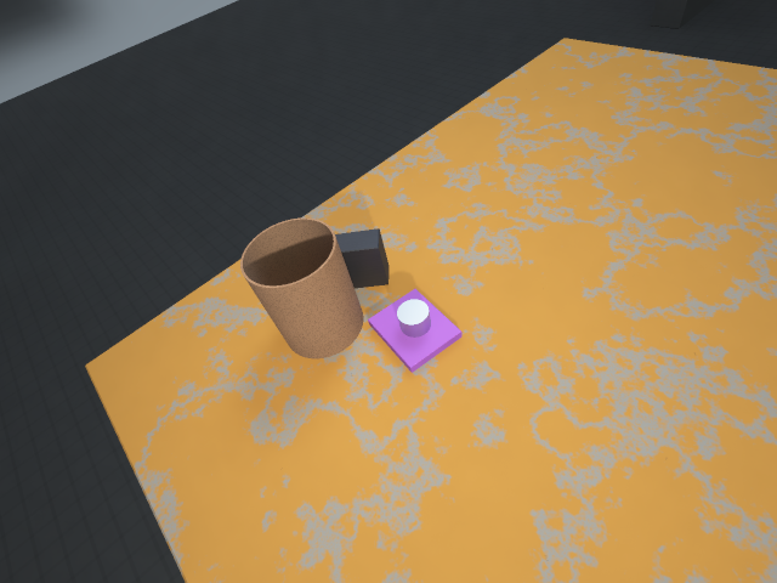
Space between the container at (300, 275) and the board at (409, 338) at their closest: 7 millimeters
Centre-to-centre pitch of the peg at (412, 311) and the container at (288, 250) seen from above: 93 millimeters
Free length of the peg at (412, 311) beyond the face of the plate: 19 millimeters
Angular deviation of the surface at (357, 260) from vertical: 0 deg
